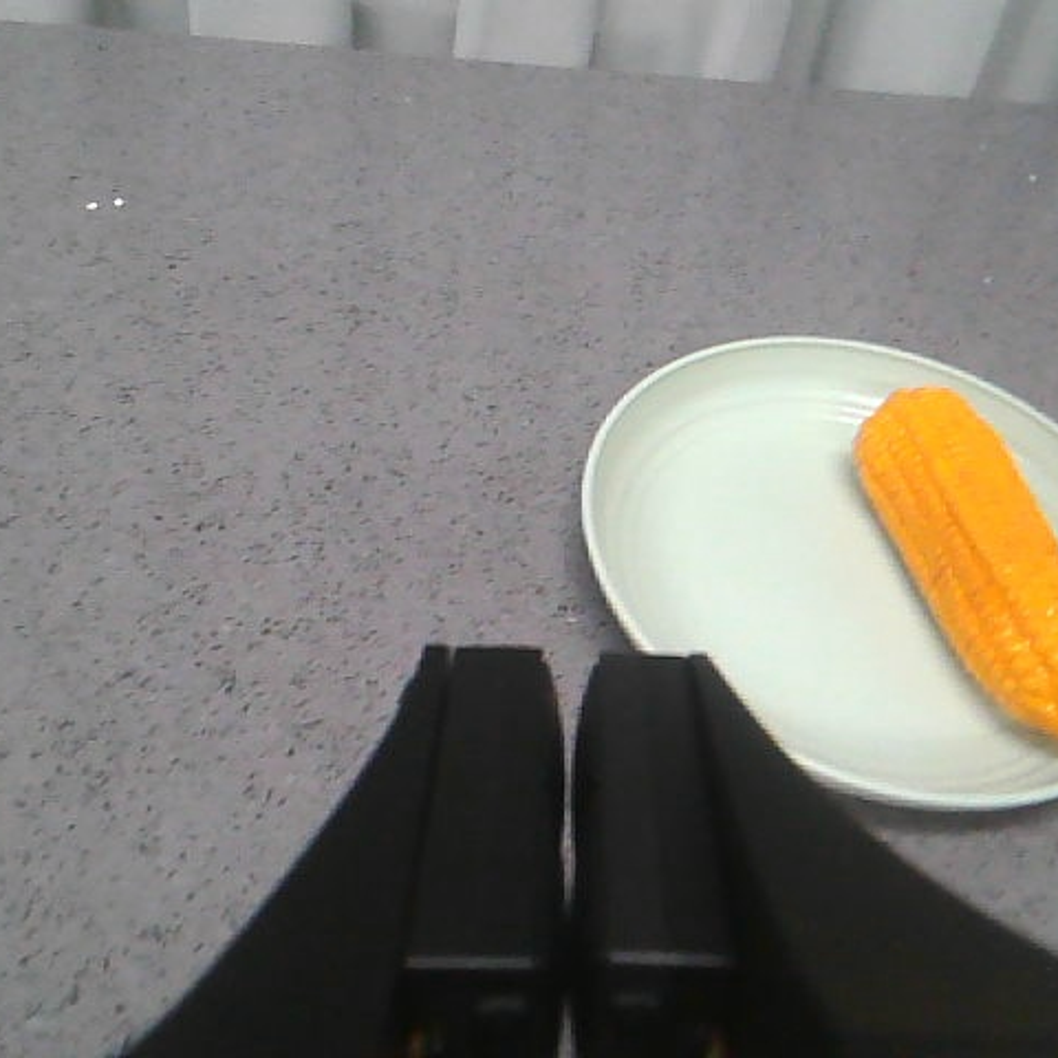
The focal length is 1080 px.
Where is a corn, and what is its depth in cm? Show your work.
Position in the image: (979, 549)
Endpoints: (929, 604), (1054, 534)
Size in the image = √((1054 - 929)² + (604 - 534)²) = 143 px
Physical size ≈ 4.4 cm
Distance = focal length · physical size / size in the image = 1080 · 4.4 / 143 = 33.2 cm
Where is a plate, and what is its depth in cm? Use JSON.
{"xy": [739, 549], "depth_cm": 37.6}
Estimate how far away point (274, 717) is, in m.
0.31
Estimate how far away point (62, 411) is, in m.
0.39
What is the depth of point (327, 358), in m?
0.43
